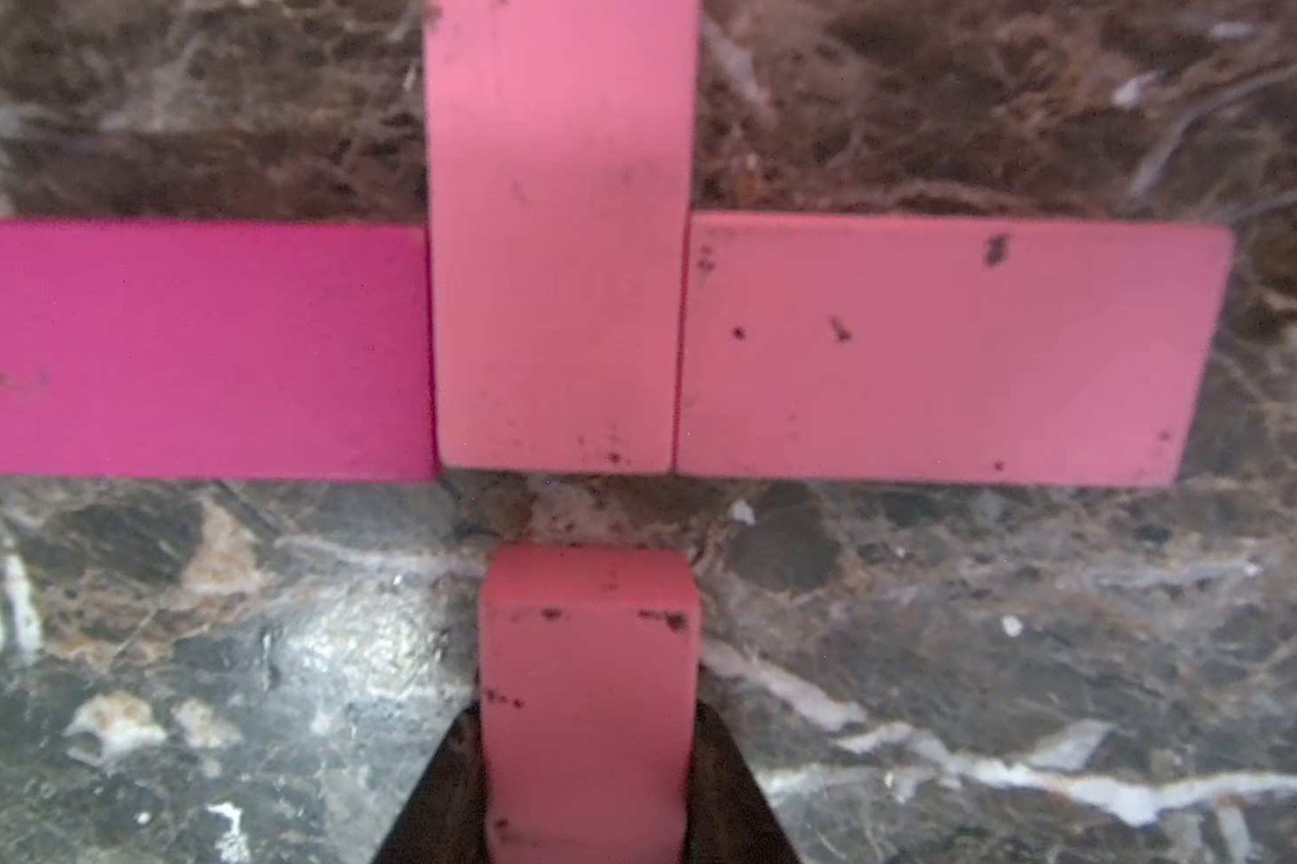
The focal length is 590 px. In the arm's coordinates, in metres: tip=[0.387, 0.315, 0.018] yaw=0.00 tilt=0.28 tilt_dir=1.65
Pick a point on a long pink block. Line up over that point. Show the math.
Long pink block: at (561, 162)
Spot straight below the gripper: (583, 732)
Offset right in the picture: about -0.002 m
Offset up in the picture: about 0.078 m
Picture right, in the arm's axes = (cos(yaw), sin(yaw)) = (cos(0.00), sin(0.00)) = (1.000, 0.000)
Picture up, in the arm's axes = (-sin(yaw), cos(yaw)) = (0.000, 1.000)
Move = offset right * picture right + offset up * picture up = -0.002 * (1.000, 0.000) + 0.078 * (0.000, 1.000) = (-0.002, 0.078) m
Target = tip + move = (0.387, 0.315) + (-0.002, 0.078) = (0.385, 0.393) m
Distance to move = sqrt((-0.002)^2 + 0.078^2) = 0.078 m
Lined up before the move (within 0.02 m)? 0.078 >= 0.02, so no
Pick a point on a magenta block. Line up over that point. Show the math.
Magenta block: at (172, 349)
Spot straight below the gripper: (583, 732)
Offset right in the picture: about -0.048 m
Offset up in the picture: about 0.059 m
Picture right, in the arm's axes = (cos(yaw), sin(yaw)) = (cos(0.00), sin(0.00)) = (1.000, 0.000)
Picture up, in the arm's axes = (-sin(yaw), cos(yaw)) = (0.000, 1.000)
Move = offset right * picture right + offset up * picture up = -0.048 * (1.000, 0.000) + 0.059 * (0.000, 1.000) = (-0.048, 0.059) m
Target = tip + move = (0.387, 0.315) + (-0.048, 0.059) = (0.339, 0.374) m
Distance to move = sqrt((-0.048)^2 + 0.059^2) = 0.076 m
Lined up before the move (within 0.02 m)? 0.076 >= 0.02, so no
